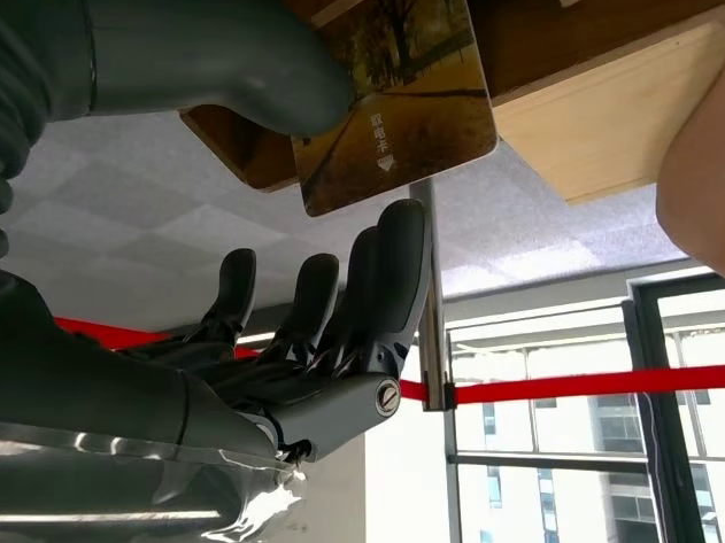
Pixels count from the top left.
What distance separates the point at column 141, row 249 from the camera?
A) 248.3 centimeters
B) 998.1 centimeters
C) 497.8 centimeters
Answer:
A)
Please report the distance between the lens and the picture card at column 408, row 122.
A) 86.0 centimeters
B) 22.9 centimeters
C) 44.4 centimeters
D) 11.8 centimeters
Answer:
D)
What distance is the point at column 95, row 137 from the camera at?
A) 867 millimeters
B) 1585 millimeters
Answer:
B)
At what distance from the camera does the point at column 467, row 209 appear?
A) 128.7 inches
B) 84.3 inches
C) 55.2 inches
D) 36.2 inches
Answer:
B)
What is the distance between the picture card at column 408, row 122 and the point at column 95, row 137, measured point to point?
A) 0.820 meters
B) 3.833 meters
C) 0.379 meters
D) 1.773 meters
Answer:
D)
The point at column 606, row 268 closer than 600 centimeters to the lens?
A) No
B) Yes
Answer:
B)
